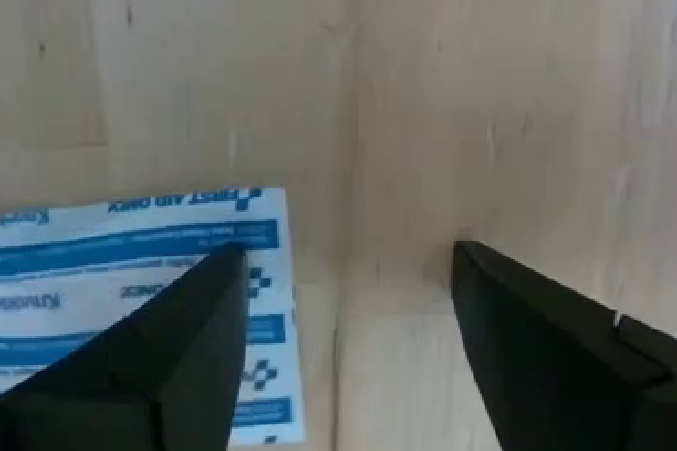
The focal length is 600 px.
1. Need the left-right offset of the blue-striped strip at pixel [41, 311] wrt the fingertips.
6.1 cm to the left
